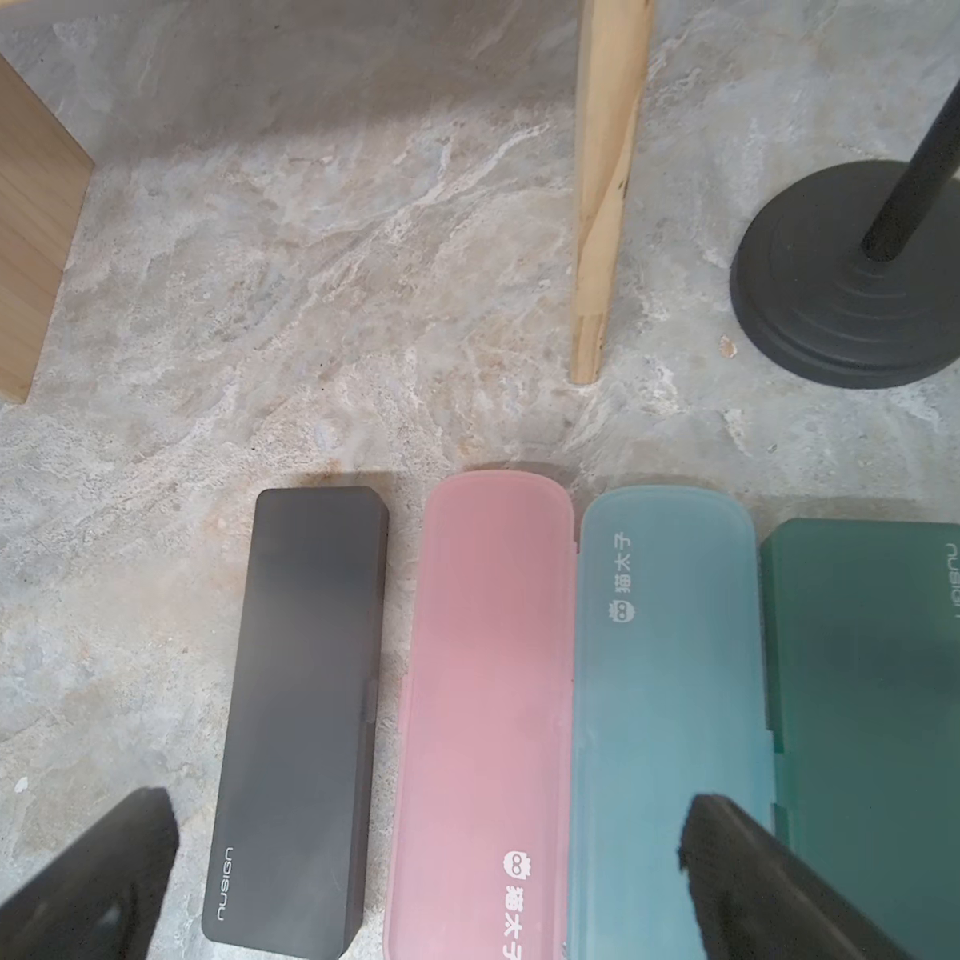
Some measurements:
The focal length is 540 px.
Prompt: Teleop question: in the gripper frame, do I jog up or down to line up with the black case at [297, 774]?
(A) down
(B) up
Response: A

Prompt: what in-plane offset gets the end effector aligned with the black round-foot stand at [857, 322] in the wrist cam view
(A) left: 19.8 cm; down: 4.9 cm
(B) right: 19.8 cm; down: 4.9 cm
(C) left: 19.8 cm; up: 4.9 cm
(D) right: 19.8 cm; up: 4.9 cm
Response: D

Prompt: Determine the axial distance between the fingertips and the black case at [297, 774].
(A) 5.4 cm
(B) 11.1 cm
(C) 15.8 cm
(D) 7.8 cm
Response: B

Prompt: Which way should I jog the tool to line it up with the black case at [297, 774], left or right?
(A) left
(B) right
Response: A

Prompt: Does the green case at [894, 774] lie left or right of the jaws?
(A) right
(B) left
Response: A

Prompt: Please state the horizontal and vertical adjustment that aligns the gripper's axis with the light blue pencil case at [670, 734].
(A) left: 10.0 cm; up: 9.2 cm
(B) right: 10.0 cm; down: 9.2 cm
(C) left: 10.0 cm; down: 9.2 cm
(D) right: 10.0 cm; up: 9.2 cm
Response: B

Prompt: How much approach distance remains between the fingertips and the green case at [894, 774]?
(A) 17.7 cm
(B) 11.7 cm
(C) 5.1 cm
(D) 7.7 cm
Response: D

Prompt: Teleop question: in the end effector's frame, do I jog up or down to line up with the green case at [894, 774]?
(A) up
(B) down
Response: B

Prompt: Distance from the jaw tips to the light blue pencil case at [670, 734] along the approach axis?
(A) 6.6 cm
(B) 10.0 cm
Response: B

